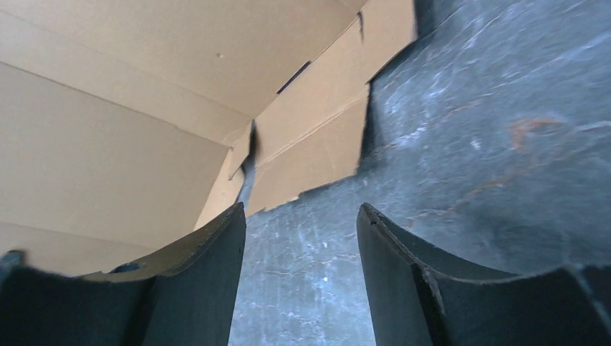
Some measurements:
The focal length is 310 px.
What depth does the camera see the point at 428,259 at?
80mm
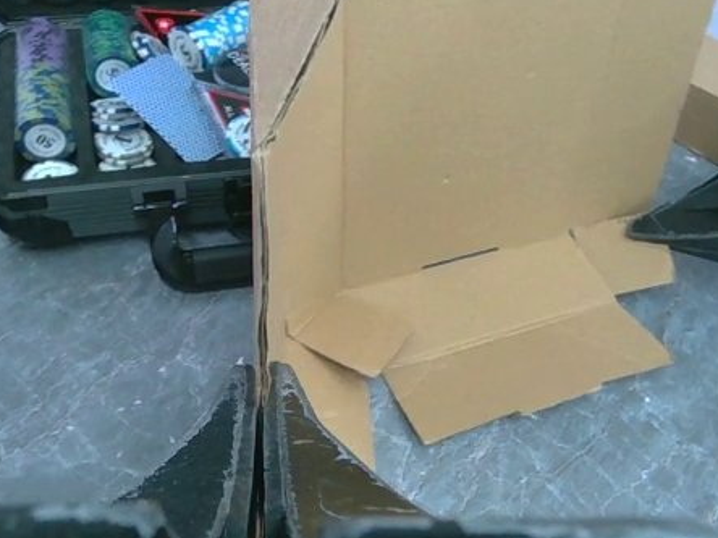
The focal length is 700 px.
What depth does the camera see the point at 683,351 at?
496mm
